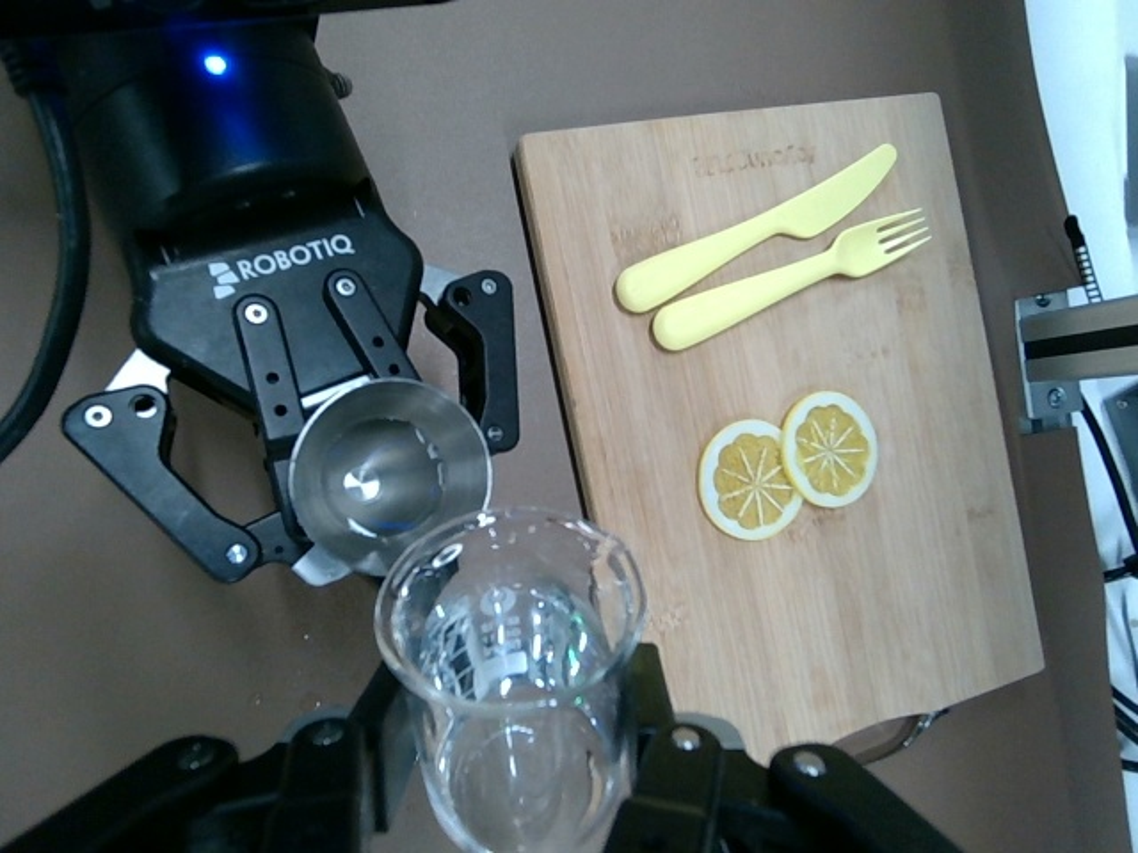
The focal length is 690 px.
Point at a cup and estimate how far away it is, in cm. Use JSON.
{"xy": [511, 612], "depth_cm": 15.2}
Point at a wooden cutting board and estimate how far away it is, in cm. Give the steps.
Pixel: (886, 608)
Endpoints: (724, 115), (845, 734)
Apparent size = √((845 − 724)² + (734 − 115)²) = 631 px
True size ≈ 32.0 cm
Depth = focal length × true size / apparent size = 690 × 32.0 / 631 = 35.0 cm
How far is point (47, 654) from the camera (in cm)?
28.2
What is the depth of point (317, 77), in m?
0.178
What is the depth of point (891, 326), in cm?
36.1
